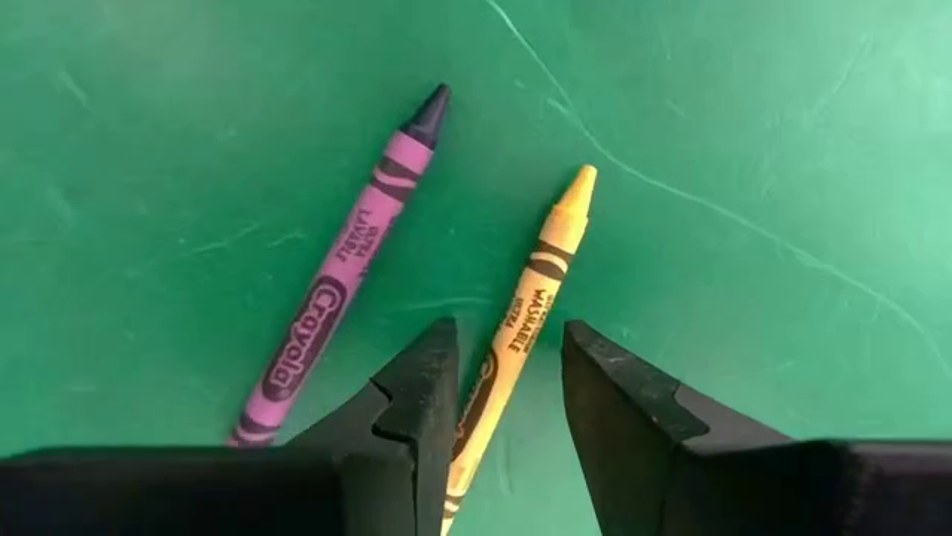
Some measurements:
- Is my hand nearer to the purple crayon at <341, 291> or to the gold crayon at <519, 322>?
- The gold crayon
